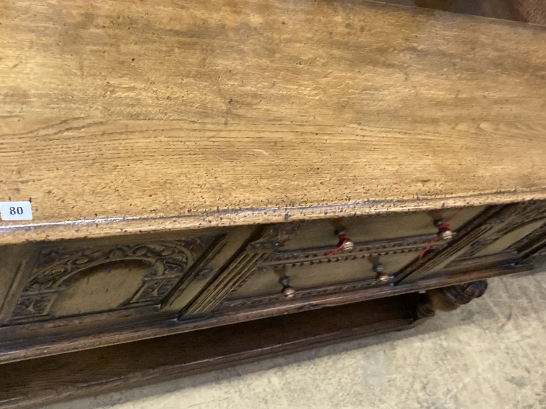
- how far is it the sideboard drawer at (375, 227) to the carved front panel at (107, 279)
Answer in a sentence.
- It's about 52 centimeters.
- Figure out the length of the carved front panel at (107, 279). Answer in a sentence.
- I'd put the carved front panel at (107, 279) at 38 centimeters.
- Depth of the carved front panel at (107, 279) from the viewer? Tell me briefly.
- Roughly 146 centimeters from the viewpoint.
